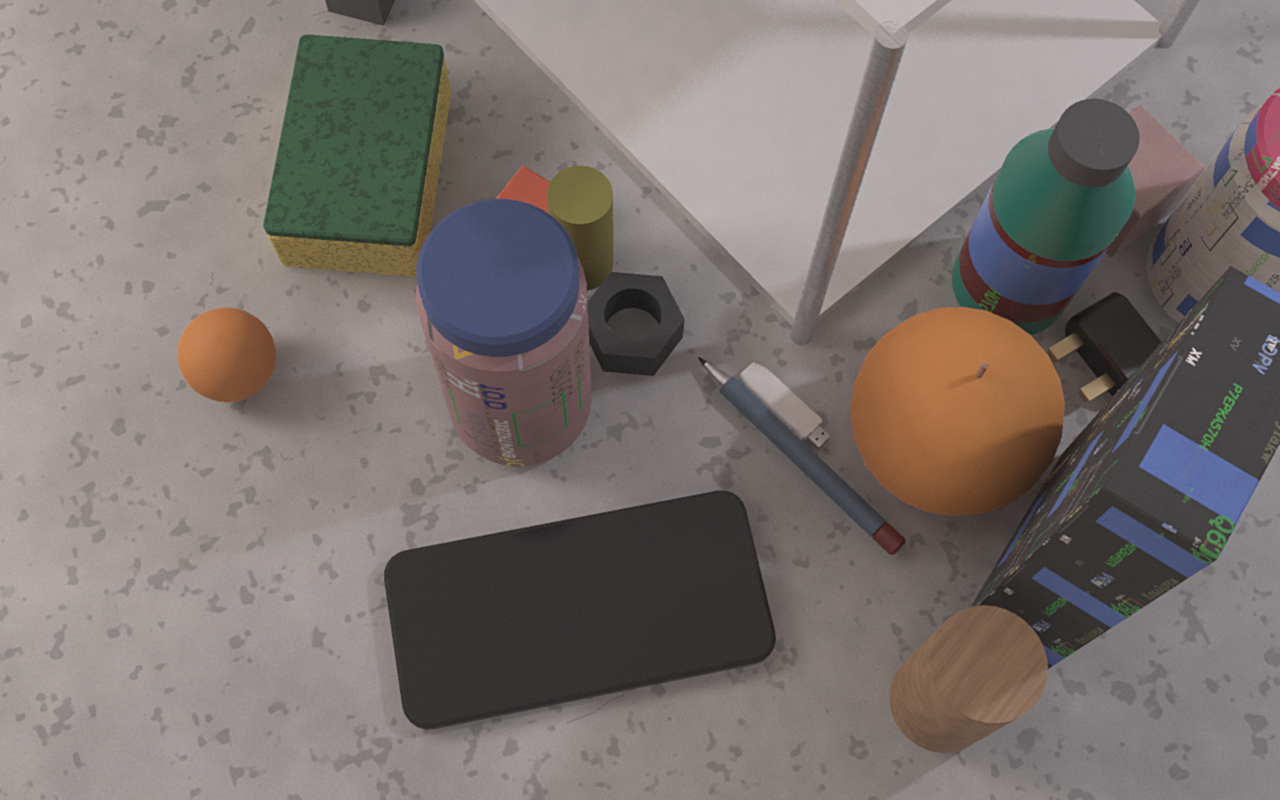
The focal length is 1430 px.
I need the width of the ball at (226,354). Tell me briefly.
3.8 cm
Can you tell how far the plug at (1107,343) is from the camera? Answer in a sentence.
I'd estimate 60.9 cm.
